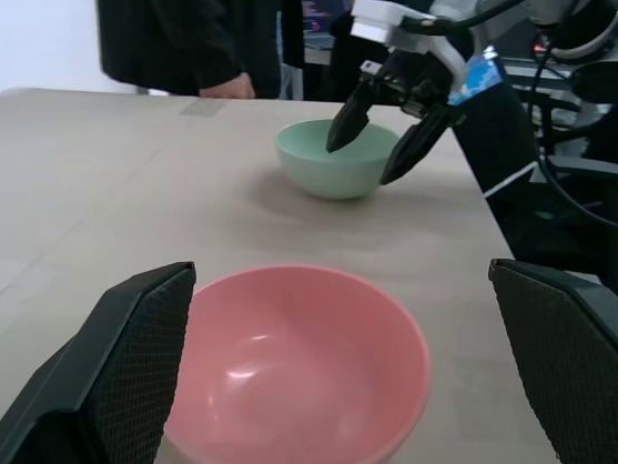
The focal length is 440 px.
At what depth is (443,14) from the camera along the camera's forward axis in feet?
1.16

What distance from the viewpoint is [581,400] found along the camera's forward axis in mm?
69

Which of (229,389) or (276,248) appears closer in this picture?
(229,389)

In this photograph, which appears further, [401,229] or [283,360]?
[401,229]

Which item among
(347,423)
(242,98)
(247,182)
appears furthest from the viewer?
(242,98)

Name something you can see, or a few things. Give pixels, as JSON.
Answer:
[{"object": "green bowl", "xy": [336, 157]}]

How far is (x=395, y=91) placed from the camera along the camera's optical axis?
38.3 cm

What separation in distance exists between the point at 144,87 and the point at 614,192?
0.96 meters

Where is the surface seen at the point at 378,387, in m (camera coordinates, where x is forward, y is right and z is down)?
(0.236, 0.038, 0.085)

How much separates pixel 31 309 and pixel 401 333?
0.26 metres

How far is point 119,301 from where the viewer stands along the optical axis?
0.07m

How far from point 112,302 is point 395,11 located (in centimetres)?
31.8

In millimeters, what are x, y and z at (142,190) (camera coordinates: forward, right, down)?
(464, -177, -44)

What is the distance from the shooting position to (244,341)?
269 millimetres

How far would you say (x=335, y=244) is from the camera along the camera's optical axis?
37.6 centimetres

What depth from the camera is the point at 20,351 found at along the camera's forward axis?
0.27m

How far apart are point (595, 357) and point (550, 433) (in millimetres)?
19

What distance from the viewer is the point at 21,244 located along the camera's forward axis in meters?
0.38
